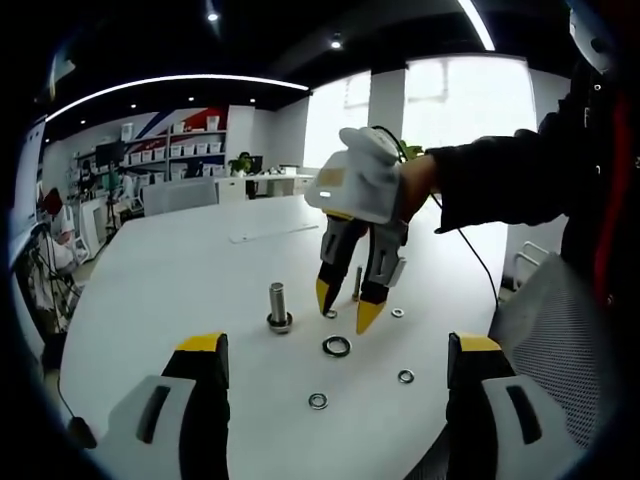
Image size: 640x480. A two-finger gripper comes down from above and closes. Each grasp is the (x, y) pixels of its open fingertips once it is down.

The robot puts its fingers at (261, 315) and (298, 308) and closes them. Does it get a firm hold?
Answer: Yes

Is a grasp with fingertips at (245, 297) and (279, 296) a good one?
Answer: No

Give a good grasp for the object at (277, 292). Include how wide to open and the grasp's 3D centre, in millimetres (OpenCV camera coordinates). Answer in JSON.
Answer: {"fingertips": [[259, 308], [296, 305]], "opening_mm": 46, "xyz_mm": [-68, 77, 247]}

